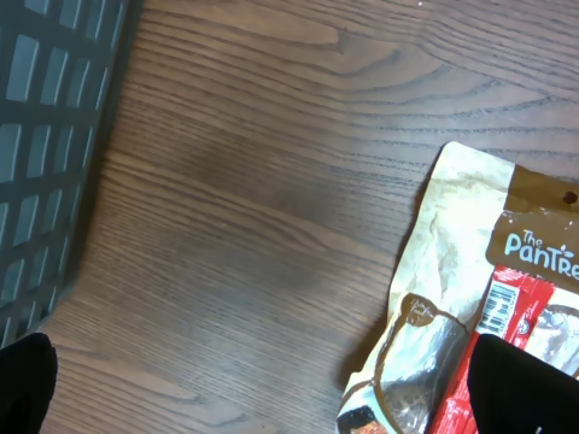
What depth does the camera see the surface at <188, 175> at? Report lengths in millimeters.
Approximately 275 mm.

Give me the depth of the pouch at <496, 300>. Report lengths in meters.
Approximately 0.238 m.

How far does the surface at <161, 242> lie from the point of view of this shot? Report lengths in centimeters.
Approximately 28.5 cm.

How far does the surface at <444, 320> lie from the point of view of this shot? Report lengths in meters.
Approximately 0.258 m.

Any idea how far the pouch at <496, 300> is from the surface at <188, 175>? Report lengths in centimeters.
Approximately 21.1 cm.

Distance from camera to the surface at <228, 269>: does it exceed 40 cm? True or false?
False.

